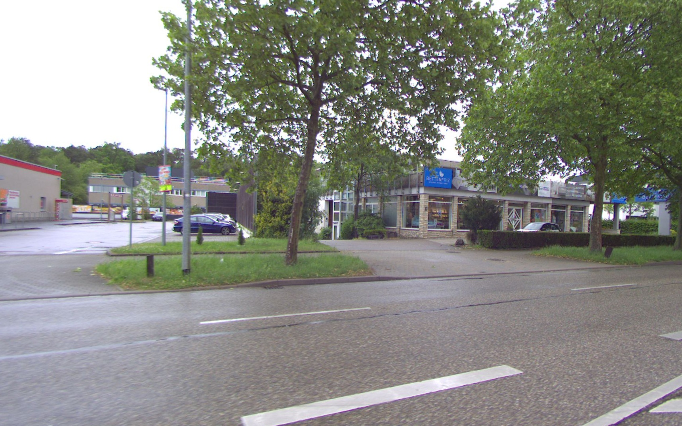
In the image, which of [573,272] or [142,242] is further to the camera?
[142,242]

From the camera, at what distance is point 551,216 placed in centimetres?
4166

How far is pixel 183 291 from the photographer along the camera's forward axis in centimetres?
919

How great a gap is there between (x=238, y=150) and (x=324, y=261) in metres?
5.53

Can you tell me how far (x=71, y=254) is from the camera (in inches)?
517

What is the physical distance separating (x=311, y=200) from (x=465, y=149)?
10161 mm

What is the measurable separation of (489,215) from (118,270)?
1965 centimetres

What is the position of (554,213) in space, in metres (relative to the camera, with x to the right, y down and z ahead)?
(23.53, 0.08, 42.32)

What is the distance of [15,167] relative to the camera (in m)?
34.8

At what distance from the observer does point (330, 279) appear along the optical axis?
10560 mm

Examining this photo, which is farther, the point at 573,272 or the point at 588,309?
the point at 573,272

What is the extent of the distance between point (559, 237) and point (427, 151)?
16549 millimetres

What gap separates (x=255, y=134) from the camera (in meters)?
15.8

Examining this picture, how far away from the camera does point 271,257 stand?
1217cm

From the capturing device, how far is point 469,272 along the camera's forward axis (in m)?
12.3

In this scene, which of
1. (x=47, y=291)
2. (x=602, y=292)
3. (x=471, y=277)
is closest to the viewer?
(x=47, y=291)

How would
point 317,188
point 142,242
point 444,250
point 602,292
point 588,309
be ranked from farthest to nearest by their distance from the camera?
point 317,188
point 444,250
point 142,242
point 602,292
point 588,309

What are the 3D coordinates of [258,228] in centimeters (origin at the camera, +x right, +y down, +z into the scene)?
(-468, 84, 2233)

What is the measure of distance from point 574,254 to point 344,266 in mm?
13000

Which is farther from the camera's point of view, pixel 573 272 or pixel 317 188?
pixel 317 188

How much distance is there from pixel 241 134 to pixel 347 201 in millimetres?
28225

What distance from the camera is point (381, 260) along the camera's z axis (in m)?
14.4

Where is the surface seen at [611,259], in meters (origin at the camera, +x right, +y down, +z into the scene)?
(12.21, 2.01, 17.19)
